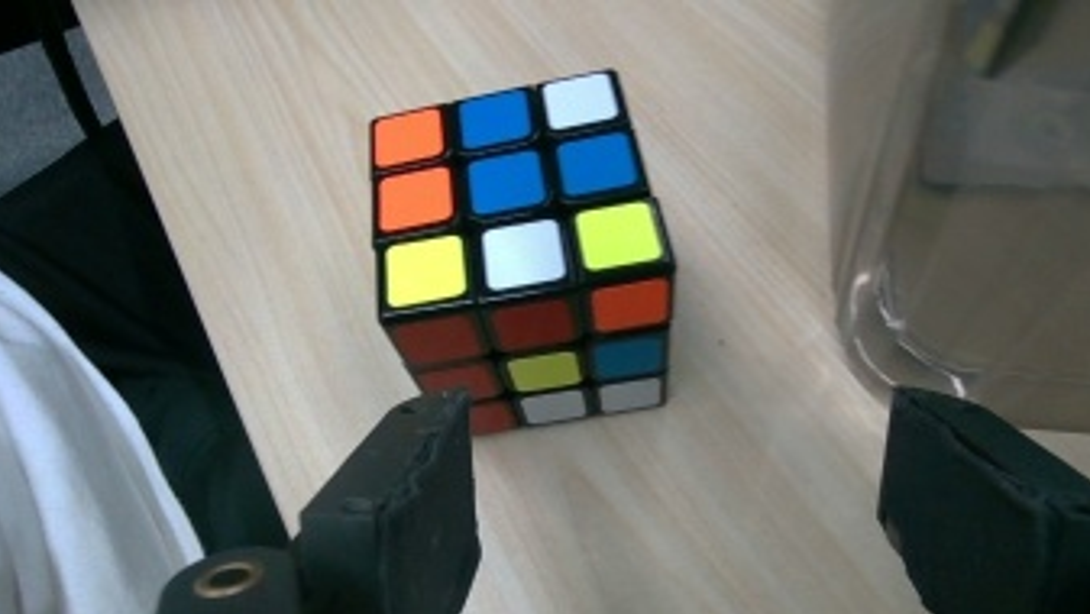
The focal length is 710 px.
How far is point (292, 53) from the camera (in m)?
0.253
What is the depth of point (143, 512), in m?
0.213
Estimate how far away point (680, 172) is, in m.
0.215
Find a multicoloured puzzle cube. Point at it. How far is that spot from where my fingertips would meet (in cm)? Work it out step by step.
Where the fingertips would meet: at (672, 428), depth ≈ 11.2 cm
Multicoloured puzzle cube: at (525, 260), depth ≈ 13.2 cm
Forward = object depth - fingertip depth = 13.2 - 11.2 = 2.0 cm
Right of the fingertips ≈ -2.6 cm
Down from the fingertips ≈ -3.0 cm
Straight-line distance = sqrt(forward^2 + right^2 + down^2) = sqrt(2.0^2 + (-2.6)^2 + (-3.0)^2) = 4.4 cm
